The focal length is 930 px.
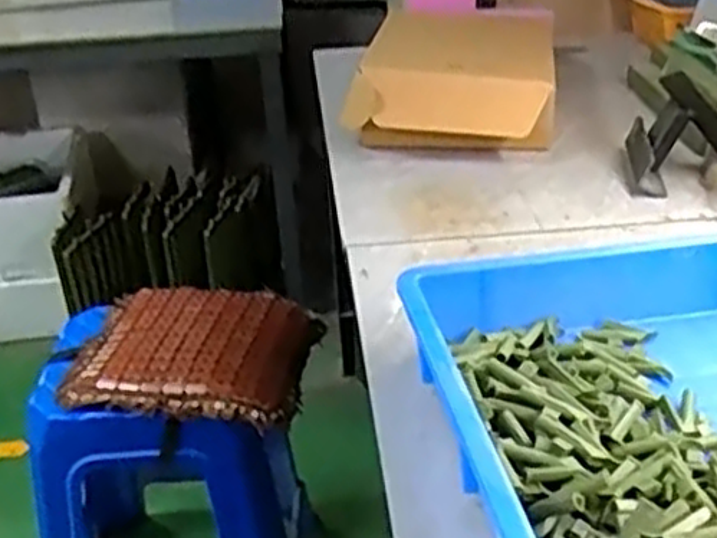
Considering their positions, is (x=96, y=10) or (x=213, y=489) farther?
(x=96, y=10)

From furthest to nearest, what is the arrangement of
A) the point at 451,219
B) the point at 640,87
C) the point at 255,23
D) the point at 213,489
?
the point at 255,23
the point at 640,87
the point at 213,489
the point at 451,219

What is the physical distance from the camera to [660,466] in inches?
24.24

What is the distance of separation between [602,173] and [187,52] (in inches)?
53.06

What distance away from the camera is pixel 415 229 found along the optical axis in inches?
40.65

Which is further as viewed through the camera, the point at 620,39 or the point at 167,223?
the point at 167,223

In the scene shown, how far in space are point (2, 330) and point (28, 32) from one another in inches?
25.77

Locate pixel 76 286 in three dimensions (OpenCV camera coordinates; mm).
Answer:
(-575, 37, 1917)

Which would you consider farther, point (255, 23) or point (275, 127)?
point (255, 23)

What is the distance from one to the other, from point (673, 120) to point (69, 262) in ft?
4.160

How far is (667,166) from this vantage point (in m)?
1.153

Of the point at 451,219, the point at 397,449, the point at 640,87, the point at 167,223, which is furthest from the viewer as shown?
the point at 167,223

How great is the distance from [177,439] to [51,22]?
1.177 meters

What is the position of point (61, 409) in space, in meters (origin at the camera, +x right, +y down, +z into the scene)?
(-0.379, 0.179, 1.194)

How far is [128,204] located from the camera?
6.489ft

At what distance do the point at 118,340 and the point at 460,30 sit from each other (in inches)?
25.94

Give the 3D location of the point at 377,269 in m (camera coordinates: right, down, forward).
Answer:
(0.019, 0.001, 0.957)

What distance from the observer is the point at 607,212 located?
41.70 inches

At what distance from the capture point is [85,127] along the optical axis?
232.1 centimetres

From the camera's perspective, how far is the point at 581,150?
125.4 cm

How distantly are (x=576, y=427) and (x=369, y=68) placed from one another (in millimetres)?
650

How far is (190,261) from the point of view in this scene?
188.7 centimetres

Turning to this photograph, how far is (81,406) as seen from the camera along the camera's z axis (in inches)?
46.73
